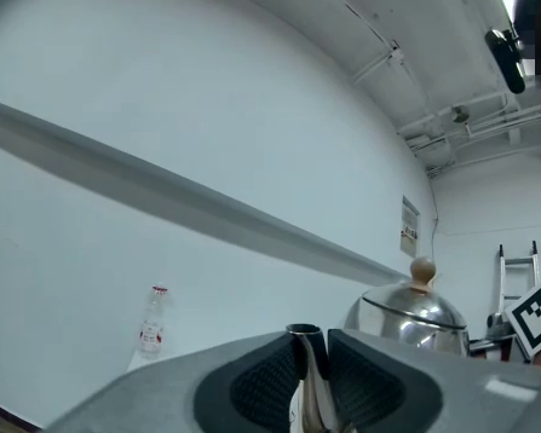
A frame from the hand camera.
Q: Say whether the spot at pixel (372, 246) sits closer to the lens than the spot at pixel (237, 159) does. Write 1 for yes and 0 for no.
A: 0
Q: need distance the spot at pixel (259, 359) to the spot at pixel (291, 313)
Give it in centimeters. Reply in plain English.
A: About 90.6 cm, straight-line.
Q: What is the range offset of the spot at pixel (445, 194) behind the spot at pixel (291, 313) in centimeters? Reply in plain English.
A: Estimated 78.0 cm.
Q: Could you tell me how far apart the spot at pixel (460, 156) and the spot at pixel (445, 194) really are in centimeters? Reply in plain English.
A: Roughly 55.5 cm.
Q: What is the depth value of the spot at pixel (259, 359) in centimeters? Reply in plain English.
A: It's 7.0 cm away.
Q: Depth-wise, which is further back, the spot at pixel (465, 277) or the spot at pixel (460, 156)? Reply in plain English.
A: The more distant is the spot at pixel (460, 156).
